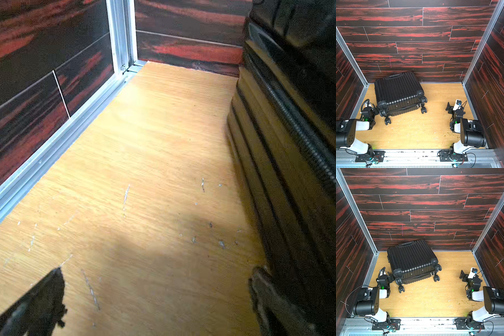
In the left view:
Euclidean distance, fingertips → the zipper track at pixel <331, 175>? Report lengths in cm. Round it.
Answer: approx. 9 cm
